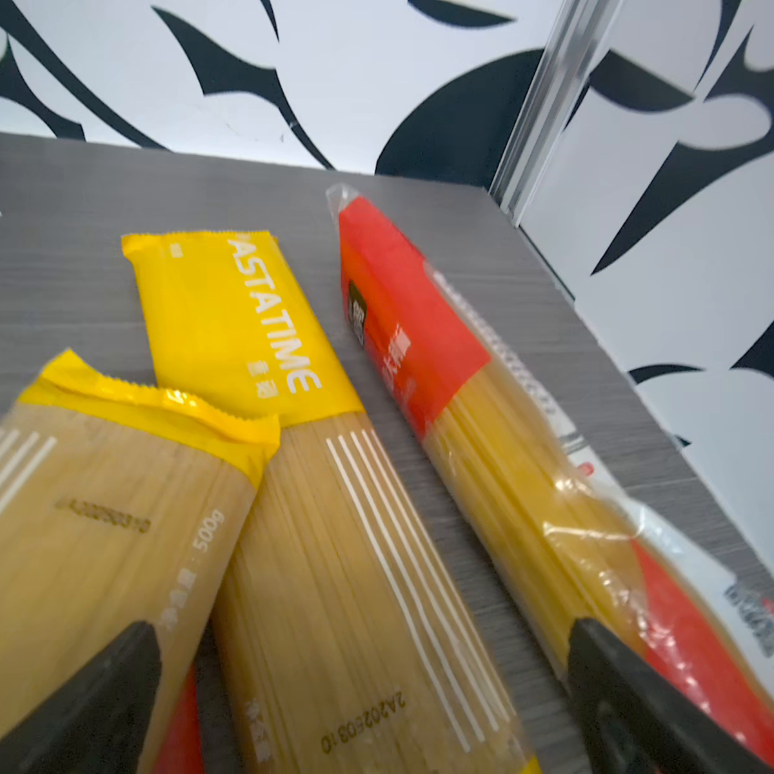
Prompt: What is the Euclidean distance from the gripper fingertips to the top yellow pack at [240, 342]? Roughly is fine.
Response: 0.15 m.

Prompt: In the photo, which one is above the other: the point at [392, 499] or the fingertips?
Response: The point at [392, 499].

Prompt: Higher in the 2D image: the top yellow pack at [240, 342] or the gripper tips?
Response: The top yellow pack at [240, 342].

